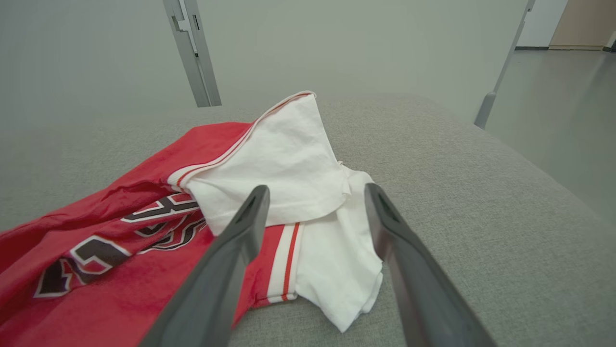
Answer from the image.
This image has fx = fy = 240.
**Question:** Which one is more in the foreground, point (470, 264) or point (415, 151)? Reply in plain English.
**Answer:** Of point (470, 264) and point (415, 151), the shallower in depth is point (470, 264).

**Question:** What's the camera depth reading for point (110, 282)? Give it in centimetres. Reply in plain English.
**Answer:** Point (110, 282) lies at roughly 16.7 cm from the camera.

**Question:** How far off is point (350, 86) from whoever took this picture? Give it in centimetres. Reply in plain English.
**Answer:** Point (350, 86) sits 77.2 cm from the camera.

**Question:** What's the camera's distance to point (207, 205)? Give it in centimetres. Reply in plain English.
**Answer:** Point (207, 205) appears at a camera distance of 17.7 cm.

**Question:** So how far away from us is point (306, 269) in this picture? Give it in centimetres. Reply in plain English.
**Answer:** From the lens, point (306, 269) is about 17.3 cm away.

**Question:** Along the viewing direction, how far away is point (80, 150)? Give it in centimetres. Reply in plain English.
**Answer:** From where the picture was taken, point (80, 150) is about 31.9 cm away.

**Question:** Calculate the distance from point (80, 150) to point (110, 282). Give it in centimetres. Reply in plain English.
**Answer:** From point (80, 150) to point (110, 282) it is 25.6 cm.

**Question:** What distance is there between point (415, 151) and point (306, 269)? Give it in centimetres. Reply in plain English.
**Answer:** Measured in 3D, the distance from point (415, 151) to point (306, 269) is 21.7 cm.

